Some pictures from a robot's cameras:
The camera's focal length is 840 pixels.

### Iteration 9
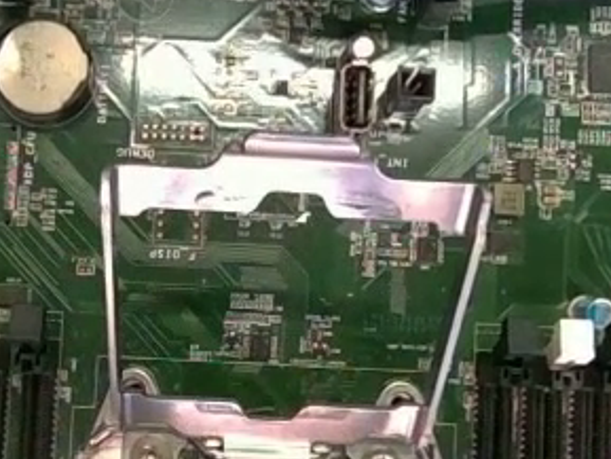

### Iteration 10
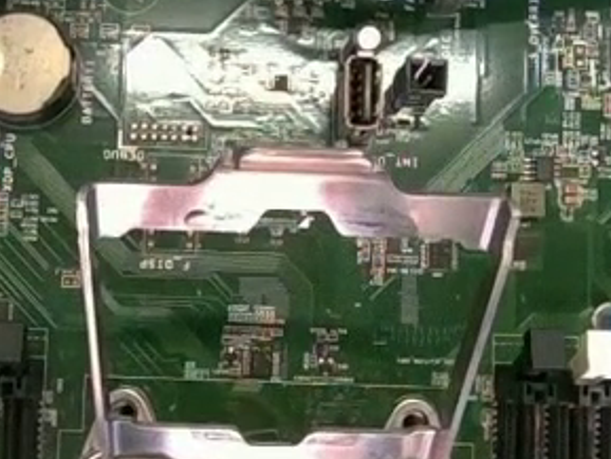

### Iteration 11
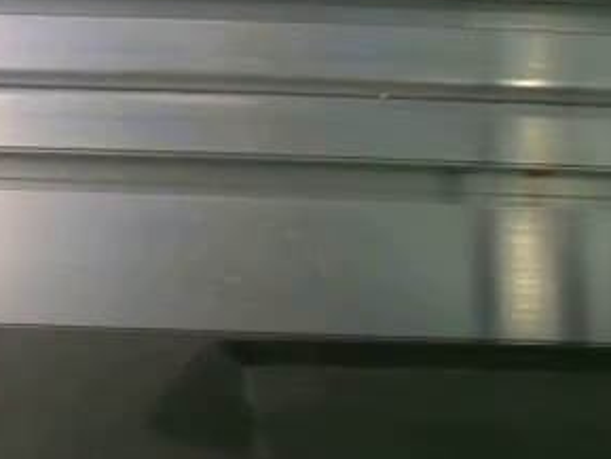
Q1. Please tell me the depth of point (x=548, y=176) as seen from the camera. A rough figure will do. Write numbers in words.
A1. twenty-one centimetres

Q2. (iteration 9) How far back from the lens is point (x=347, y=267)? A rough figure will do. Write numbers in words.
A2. eighteen centimetres

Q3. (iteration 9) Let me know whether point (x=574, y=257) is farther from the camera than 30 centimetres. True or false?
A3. false

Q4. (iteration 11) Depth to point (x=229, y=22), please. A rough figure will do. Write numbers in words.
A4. twenty centimetres

